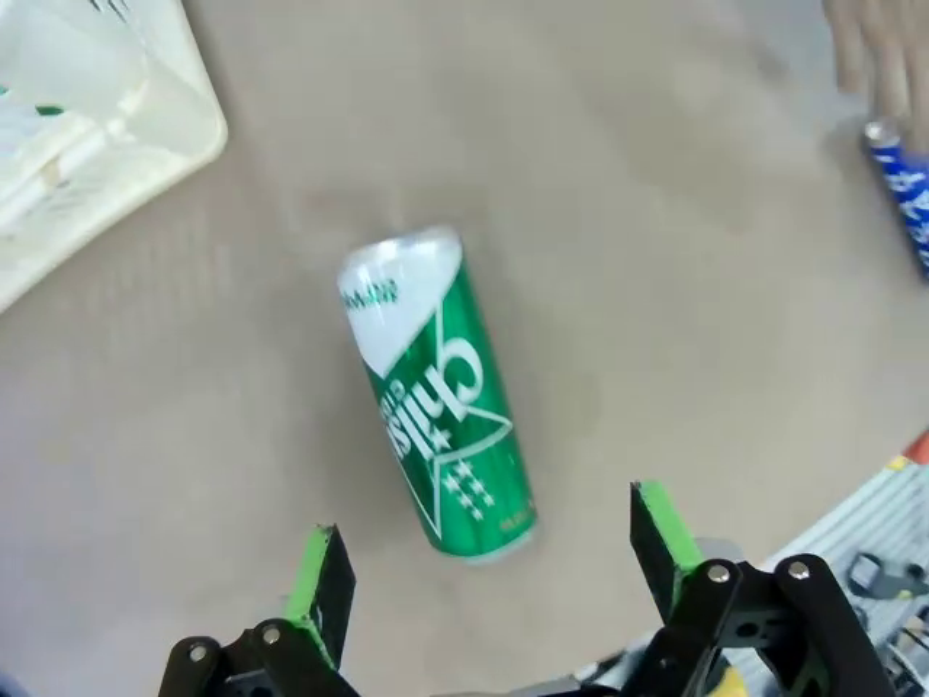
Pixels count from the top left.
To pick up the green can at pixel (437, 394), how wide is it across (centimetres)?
4.9 centimetres or so.
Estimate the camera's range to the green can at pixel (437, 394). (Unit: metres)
Approximately 0.197 metres.
